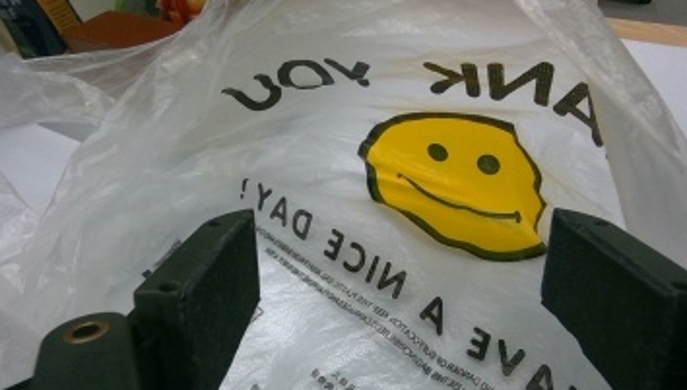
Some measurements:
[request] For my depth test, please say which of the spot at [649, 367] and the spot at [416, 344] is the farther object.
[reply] spot at [416, 344]
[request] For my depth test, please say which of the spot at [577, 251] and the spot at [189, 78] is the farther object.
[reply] spot at [189, 78]
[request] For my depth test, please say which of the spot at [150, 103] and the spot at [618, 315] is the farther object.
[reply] spot at [150, 103]
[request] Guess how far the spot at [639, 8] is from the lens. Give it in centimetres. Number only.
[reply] 167.3
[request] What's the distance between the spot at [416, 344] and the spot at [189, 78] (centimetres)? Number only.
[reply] 15.5
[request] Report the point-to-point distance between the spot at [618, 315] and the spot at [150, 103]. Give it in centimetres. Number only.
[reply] 19.9
